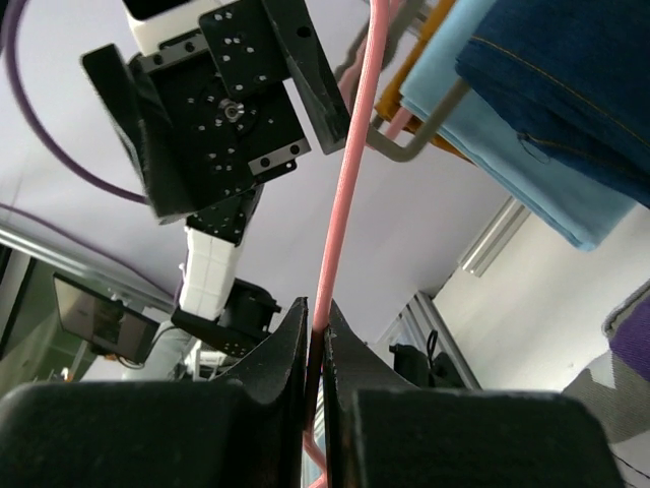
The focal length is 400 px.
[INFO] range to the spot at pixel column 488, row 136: 34.3 cm
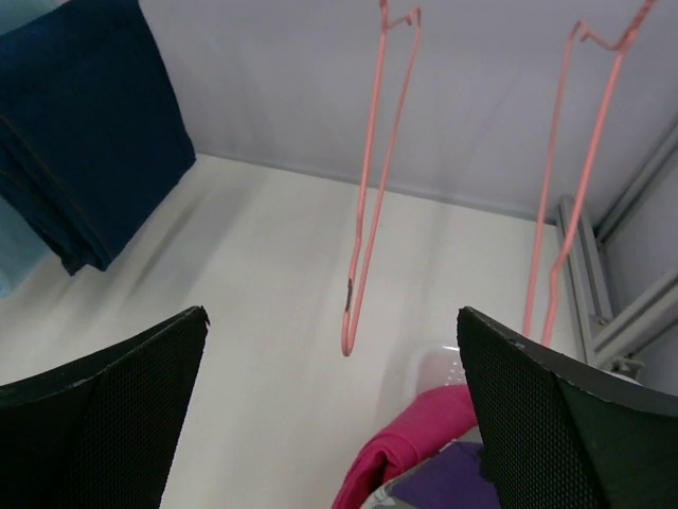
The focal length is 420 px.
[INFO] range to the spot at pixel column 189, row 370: 13.2 cm
